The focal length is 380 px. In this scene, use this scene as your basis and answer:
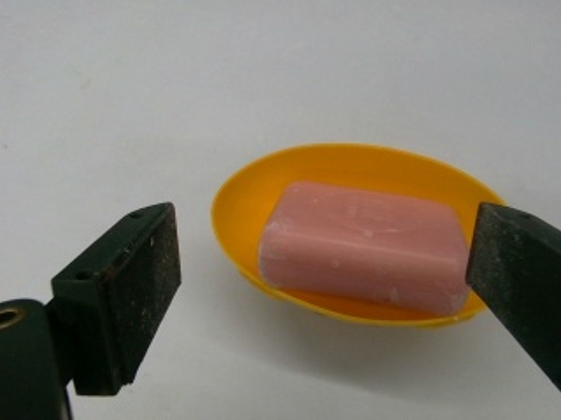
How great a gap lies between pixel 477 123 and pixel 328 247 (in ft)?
0.514

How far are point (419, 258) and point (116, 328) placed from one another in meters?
0.097

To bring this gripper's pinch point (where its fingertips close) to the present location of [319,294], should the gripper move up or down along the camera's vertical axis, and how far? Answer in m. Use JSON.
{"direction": "down", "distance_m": 0.025}

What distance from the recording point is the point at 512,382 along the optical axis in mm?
171

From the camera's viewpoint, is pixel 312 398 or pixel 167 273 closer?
pixel 167 273

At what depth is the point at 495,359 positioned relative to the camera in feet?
0.575

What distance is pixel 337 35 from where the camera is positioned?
27.4 cm

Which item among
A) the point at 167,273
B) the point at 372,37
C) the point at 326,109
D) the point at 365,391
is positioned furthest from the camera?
the point at 372,37

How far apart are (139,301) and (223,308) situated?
0.432 ft

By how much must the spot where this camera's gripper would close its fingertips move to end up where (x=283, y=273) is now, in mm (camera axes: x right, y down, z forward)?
(-11, 17, 29)

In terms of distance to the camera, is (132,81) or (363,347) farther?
(132,81)

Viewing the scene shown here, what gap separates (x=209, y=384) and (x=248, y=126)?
15.4 cm

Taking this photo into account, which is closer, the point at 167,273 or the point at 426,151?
the point at 167,273

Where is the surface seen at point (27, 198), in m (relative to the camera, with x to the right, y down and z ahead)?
(-0.164, -0.007, 0.251)

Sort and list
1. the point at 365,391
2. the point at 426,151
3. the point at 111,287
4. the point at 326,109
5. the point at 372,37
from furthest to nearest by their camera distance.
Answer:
1. the point at 372,37
2. the point at 326,109
3. the point at 426,151
4. the point at 365,391
5. the point at 111,287

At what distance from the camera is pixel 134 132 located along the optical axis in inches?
10.29

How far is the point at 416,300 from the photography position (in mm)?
132

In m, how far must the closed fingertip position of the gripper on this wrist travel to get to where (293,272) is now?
0.032

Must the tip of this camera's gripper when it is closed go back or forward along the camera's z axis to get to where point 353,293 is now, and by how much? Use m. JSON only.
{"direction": "forward", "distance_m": 0.025}

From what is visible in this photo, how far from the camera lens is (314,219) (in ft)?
0.462

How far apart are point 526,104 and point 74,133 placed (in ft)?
0.980

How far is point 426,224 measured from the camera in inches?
5.54

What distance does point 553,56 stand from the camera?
24.3 centimetres

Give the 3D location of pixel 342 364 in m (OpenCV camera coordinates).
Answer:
(0.030, 0.075, 0.184)

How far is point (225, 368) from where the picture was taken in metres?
0.191

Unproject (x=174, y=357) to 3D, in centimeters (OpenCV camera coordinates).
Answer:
(-5.4, 7.6, 19.7)

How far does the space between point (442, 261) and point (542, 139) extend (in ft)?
0.489
